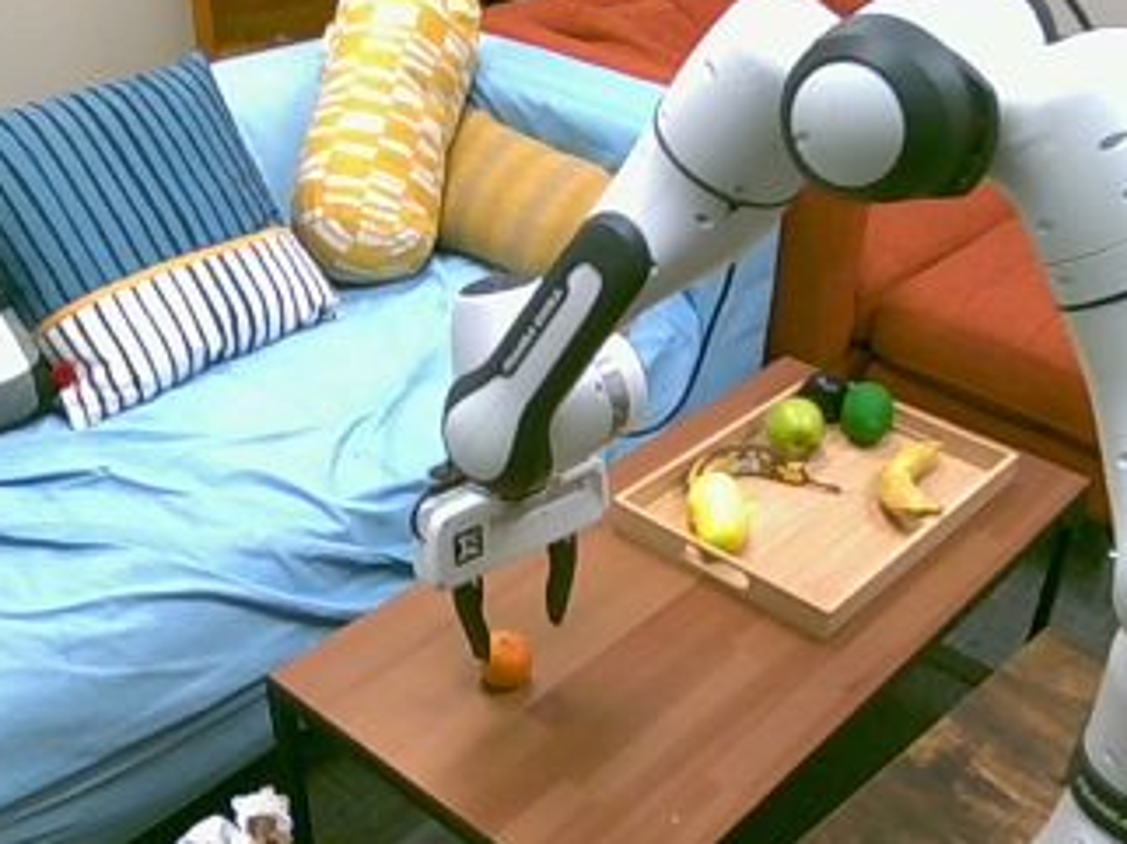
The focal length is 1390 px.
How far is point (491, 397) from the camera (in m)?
1.030
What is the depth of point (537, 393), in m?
1.006
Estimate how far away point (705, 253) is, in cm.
94.4
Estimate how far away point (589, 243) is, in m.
0.946
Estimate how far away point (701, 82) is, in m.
0.891
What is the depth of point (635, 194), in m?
0.939
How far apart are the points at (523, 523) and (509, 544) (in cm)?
2.2
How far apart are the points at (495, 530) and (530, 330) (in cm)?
27.0
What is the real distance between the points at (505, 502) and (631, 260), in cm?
33.2
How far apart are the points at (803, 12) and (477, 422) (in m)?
0.366
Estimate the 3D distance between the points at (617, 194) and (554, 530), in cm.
39.5
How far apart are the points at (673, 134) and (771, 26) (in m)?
0.095
